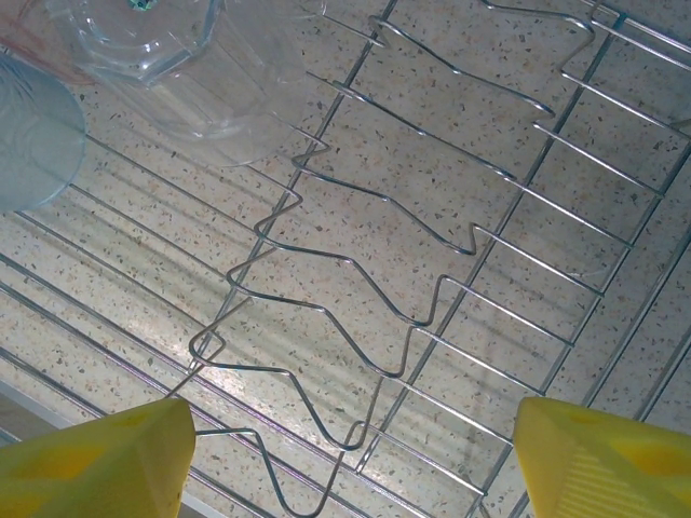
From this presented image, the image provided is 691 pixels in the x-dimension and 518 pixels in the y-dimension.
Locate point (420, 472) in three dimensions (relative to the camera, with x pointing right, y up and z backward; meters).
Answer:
(0.044, -0.125, -0.252)

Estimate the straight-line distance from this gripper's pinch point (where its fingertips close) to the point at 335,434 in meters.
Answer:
0.18

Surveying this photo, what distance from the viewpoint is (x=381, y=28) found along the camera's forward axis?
252mm

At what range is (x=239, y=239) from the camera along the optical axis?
26.1 cm

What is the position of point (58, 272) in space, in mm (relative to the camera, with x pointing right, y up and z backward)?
(-188, -6, -274)

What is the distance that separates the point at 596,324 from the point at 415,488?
0.472 feet

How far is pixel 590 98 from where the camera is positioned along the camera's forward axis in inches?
9.46

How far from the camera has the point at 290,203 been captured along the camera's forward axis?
258 millimetres

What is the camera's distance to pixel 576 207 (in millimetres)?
242

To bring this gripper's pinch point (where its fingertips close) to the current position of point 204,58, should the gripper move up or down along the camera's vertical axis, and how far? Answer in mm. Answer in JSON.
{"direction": "up", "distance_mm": 109}

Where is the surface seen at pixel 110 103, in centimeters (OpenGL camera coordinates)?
(-15.2, 10.3, -26.9)

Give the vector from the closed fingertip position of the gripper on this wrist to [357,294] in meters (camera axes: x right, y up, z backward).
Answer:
(0.005, 0.016, -0.162)

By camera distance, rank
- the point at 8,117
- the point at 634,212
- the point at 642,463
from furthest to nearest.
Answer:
the point at 634,212, the point at 8,117, the point at 642,463

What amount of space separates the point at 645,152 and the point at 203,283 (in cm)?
27.1

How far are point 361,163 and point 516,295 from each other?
0.12 meters

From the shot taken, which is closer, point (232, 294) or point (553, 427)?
point (553, 427)

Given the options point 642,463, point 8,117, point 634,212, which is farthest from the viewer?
point 634,212

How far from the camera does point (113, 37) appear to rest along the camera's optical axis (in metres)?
0.15

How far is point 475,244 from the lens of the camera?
24.8cm

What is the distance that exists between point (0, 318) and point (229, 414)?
0.17 meters

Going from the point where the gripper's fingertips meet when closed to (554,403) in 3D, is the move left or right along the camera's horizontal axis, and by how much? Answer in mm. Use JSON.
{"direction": "right", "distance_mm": 40}

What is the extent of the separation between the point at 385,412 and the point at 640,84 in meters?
0.24

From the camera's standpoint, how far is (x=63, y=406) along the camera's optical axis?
27.4 cm

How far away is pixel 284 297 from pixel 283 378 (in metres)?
0.05

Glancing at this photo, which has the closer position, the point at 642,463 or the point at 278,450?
the point at 642,463

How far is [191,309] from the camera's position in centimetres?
26.5

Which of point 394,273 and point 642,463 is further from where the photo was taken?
point 394,273
